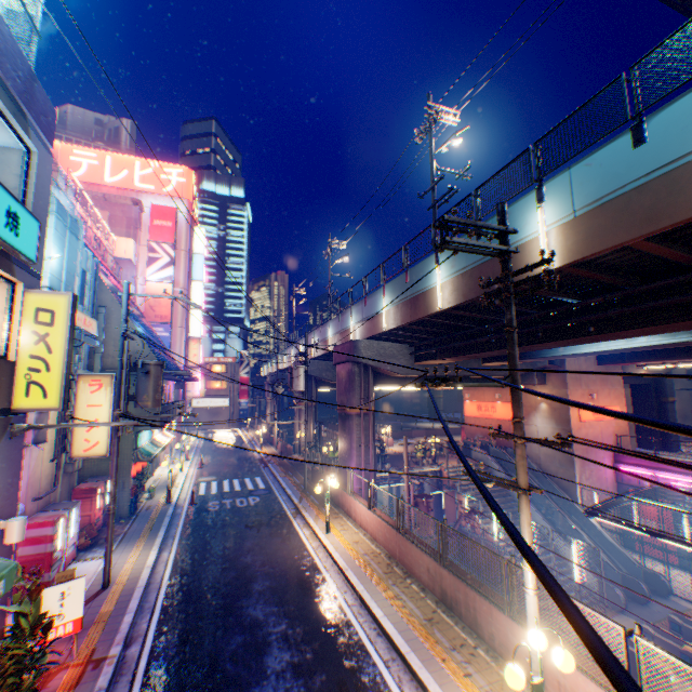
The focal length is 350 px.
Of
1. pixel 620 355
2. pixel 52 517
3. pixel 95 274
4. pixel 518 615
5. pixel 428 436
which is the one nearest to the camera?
pixel 518 615

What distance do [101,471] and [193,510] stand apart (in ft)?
16.2

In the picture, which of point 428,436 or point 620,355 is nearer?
point 620,355

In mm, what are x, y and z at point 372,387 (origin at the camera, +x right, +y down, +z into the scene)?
(1678, 2637, 21922)

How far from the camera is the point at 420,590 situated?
34.5 ft

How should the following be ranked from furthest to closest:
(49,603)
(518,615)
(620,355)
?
(620,355) > (49,603) > (518,615)

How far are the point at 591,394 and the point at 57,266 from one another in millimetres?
33241

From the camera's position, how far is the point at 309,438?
34250mm

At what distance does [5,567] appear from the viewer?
5.79 meters

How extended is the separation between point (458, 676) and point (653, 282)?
443 inches

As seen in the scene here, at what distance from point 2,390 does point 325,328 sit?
926 inches

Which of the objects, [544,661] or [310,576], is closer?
[544,661]

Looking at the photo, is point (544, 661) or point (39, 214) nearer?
point (544, 661)

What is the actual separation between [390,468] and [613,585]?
44.9 feet

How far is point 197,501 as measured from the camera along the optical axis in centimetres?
2028

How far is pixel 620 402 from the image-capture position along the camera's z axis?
93.1ft

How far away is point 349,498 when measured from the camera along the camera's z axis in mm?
16828

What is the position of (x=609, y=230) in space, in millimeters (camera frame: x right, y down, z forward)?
(6218, -2720, 8172)

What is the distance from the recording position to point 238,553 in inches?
537

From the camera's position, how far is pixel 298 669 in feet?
25.8

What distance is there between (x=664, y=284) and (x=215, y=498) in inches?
894

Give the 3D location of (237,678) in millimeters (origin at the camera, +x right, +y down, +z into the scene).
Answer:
(-2402, 7350, 7648)

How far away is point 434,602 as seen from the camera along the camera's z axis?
32.5 ft
